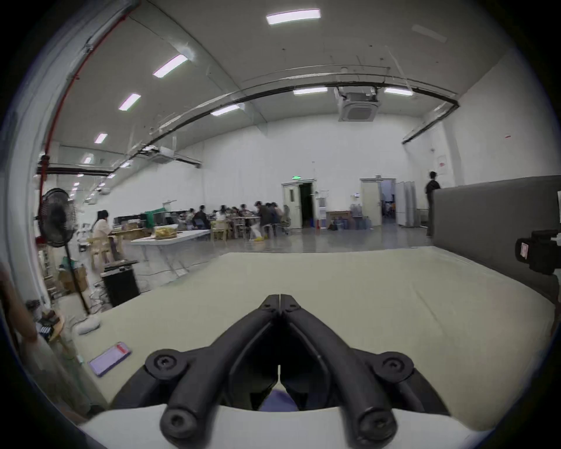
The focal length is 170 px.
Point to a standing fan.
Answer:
[58,224]

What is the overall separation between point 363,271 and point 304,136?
756.2cm

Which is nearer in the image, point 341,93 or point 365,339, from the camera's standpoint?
point 365,339

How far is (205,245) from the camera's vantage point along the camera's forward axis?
470.3 centimetres

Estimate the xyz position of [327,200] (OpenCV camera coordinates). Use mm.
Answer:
(2058, -1102, 7029)

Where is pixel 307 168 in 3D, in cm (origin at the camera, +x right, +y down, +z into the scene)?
(119.5, -256.7, 712.9)

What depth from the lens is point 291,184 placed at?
7440 mm

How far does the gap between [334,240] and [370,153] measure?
15.509 feet

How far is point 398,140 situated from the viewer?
232.42 inches

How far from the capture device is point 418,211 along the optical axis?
5267 mm

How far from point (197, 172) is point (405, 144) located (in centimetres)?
1097.8

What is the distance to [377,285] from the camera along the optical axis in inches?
26.42

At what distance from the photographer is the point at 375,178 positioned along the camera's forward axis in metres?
6.428

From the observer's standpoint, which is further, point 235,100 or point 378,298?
point 235,100

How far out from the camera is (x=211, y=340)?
40.8cm

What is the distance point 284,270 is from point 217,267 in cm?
50.8

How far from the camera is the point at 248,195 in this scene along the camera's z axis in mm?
7851
